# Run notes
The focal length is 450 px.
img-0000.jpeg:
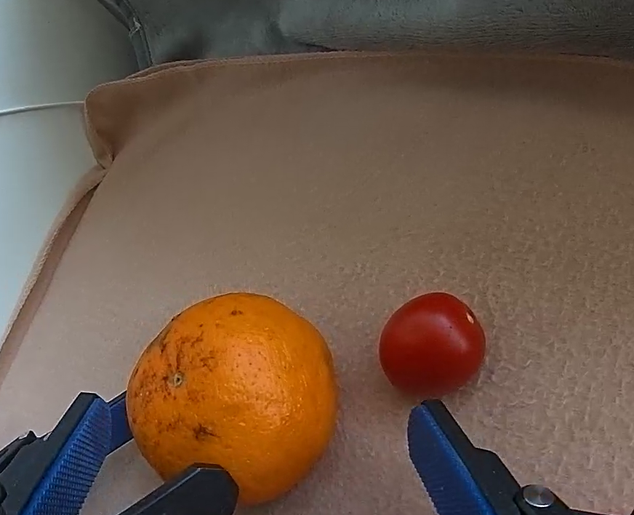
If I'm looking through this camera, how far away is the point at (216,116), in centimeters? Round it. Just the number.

26

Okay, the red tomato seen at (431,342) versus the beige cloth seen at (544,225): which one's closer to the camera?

red tomato

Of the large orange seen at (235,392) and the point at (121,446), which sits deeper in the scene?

point at (121,446)

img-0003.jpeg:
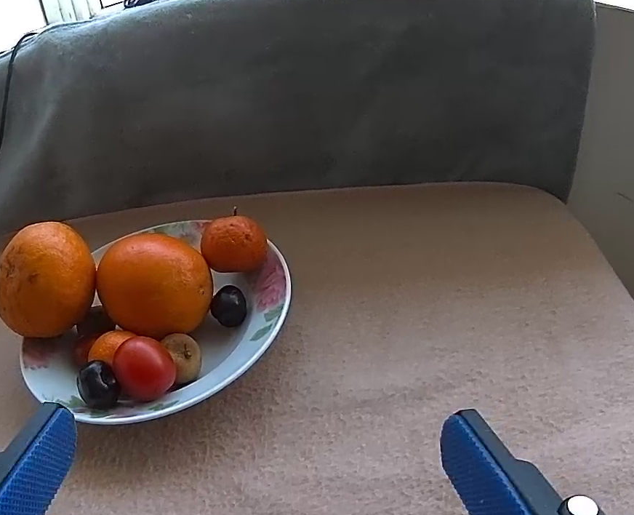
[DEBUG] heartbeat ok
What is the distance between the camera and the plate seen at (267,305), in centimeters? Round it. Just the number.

25

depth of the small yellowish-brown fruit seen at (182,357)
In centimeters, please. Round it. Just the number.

23

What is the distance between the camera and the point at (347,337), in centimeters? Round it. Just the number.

26

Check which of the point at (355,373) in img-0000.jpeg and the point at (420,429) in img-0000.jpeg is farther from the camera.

point at (355,373) in img-0000.jpeg

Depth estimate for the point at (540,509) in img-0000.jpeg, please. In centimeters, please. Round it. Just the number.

7

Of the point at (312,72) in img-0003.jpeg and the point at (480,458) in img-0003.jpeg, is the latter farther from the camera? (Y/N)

N

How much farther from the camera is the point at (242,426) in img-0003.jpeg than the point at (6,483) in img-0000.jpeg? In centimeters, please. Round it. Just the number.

15

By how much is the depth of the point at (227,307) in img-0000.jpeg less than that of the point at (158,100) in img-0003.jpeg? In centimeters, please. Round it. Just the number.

18

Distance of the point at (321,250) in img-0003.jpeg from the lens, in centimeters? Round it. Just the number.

32

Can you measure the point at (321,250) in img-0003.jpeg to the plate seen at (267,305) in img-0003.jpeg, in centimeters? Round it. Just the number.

8

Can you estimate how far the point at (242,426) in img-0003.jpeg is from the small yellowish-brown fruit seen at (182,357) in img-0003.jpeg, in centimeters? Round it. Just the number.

5

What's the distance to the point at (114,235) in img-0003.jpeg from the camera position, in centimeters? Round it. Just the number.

36

